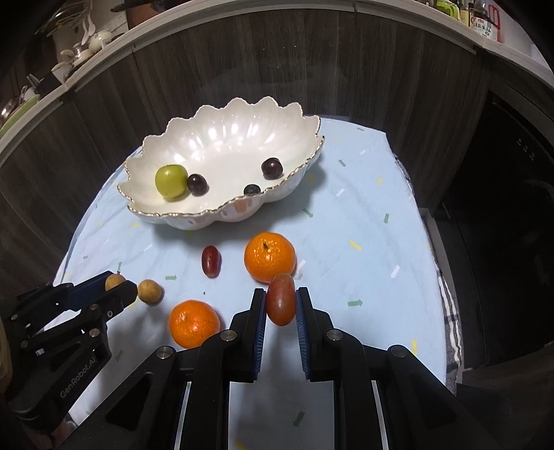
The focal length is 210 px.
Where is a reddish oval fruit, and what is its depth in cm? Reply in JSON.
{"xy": [280, 304], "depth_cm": 10.7}
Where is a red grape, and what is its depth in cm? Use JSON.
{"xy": [210, 261], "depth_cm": 20.5}
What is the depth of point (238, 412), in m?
0.129
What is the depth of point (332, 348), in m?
0.067
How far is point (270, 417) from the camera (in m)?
0.126
